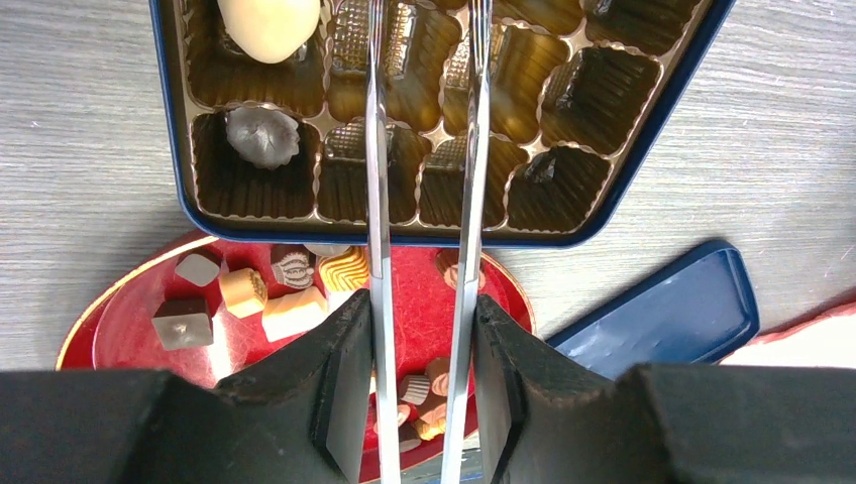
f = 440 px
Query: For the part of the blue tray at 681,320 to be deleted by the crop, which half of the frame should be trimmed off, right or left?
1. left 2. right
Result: 2
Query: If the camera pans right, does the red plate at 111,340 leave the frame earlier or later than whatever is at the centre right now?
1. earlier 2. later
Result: 1
